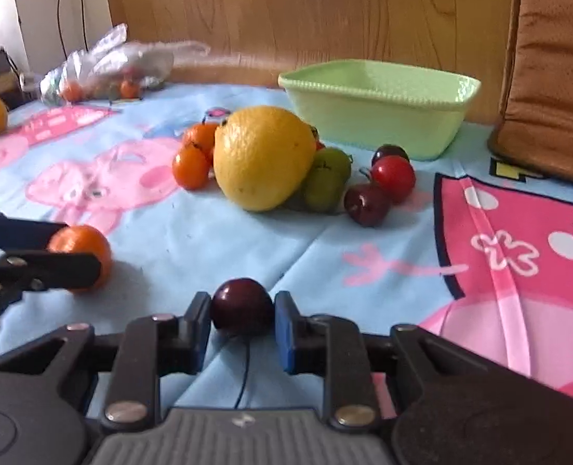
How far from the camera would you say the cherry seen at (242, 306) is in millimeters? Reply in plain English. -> From where the picture was taken, the cherry seen at (242, 306) is about 135 millimetres away.
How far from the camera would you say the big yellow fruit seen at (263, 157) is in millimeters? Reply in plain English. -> From where the picture was taken, the big yellow fruit seen at (263, 157) is about 207 millimetres away.
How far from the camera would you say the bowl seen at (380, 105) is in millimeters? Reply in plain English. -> From where the picture was taken, the bowl seen at (380, 105) is about 275 millimetres away.
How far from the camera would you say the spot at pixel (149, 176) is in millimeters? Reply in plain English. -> From where the picture was taken, the spot at pixel (149, 176) is about 292 millimetres away.
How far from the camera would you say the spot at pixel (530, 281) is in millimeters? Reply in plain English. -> From where the picture was taken, the spot at pixel (530, 281) is about 172 millimetres away.
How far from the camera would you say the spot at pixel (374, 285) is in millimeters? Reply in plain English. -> From where the picture was taken, the spot at pixel (374, 285) is about 182 millimetres away.
